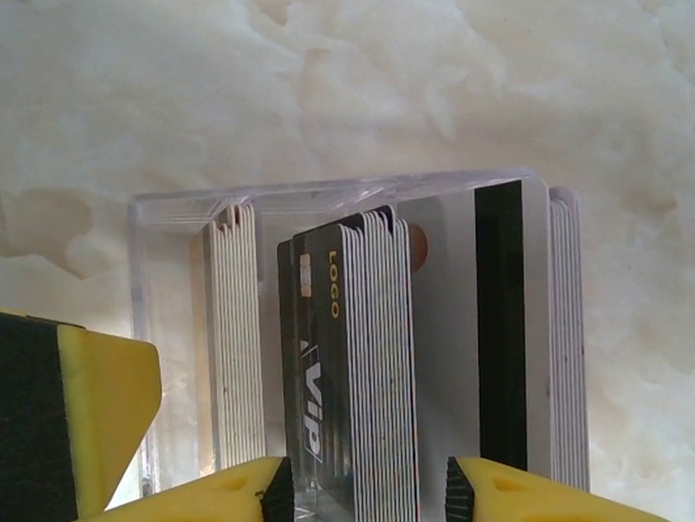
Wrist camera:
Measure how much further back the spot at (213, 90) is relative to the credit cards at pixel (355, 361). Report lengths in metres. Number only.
0.073
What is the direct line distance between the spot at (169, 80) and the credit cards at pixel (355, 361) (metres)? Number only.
0.127
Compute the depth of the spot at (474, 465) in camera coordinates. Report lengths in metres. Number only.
0.082
